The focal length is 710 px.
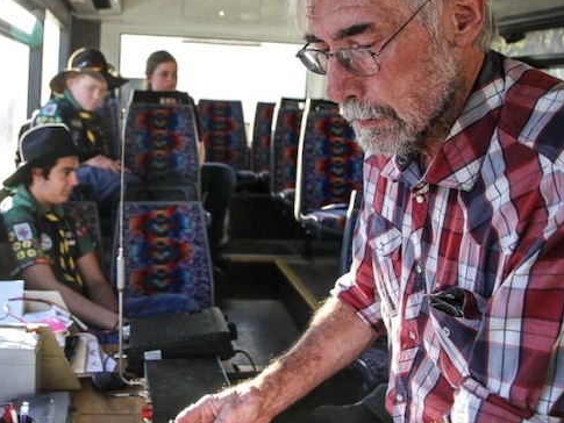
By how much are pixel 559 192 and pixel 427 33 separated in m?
0.33

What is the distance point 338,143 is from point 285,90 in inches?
124

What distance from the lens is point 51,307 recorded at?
208cm

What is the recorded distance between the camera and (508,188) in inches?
37.5

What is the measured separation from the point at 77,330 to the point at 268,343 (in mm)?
2248

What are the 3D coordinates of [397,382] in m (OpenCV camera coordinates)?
(0.19, 0.29, 1.22)

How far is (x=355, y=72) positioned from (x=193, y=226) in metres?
2.02

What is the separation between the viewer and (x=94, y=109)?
468cm

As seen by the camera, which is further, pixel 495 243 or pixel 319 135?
pixel 319 135

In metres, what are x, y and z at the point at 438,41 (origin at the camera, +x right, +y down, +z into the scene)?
(0.23, -0.26, 1.08)

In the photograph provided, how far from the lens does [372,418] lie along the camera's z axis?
203 cm

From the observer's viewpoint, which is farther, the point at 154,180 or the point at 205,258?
the point at 154,180

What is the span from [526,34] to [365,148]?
3555 mm

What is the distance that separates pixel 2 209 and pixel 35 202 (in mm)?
138

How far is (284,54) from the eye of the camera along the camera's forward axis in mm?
8200

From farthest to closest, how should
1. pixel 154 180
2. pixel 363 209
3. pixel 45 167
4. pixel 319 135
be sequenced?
pixel 319 135 > pixel 154 180 > pixel 45 167 > pixel 363 209

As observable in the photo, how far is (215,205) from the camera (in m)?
5.79

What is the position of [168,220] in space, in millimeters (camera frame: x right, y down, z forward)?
(-493, 38, 3029)

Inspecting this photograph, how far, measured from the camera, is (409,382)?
1170 millimetres

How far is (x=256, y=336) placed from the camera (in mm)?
4405

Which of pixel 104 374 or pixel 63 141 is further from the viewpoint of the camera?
pixel 63 141

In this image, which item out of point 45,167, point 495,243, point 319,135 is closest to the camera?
point 495,243

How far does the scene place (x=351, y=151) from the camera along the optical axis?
17.7 feet
